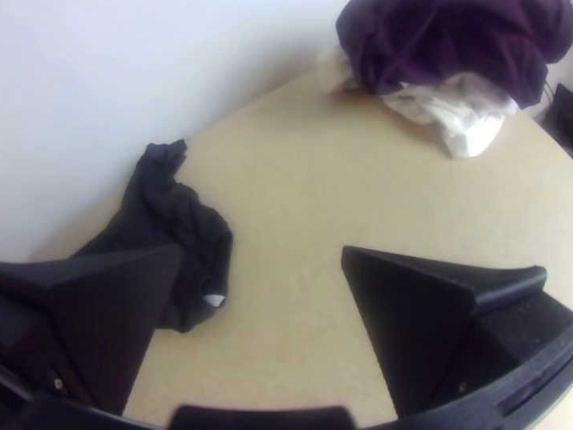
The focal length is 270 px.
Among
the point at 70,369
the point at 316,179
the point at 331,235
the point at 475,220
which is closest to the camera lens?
the point at 70,369

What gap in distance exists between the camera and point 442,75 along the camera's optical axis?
0.213 m

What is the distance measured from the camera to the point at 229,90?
55.5cm

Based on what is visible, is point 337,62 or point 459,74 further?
point 337,62

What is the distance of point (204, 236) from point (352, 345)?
0.679 feet

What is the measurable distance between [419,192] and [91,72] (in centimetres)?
64.0

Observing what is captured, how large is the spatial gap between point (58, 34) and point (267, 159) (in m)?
0.534

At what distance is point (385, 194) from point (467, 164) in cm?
9.7

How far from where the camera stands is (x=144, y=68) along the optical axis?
457 mm

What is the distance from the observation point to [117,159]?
1.990 feet

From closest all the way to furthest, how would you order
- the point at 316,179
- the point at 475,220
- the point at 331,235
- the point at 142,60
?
the point at 475,220 < the point at 331,235 < the point at 316,179 < the point at 142,60

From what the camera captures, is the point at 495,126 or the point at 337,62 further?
the point at 337,62

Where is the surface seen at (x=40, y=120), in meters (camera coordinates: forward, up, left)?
(0.445, 0.216, 0.613)

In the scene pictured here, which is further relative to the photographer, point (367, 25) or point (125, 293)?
point (367, 25)

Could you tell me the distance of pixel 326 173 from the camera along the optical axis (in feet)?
1.012

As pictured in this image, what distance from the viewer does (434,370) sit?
0.178ft

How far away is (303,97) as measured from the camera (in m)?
0.407

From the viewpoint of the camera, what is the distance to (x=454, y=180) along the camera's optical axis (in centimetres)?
23.4

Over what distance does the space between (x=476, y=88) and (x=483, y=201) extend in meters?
0.118

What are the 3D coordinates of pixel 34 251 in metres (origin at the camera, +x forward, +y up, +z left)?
(0.787, -0.200, 1.058)

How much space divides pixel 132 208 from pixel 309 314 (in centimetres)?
33.2

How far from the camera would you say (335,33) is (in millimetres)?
502

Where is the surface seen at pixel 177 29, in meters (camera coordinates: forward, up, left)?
(0.416, 0.363, 0.211)
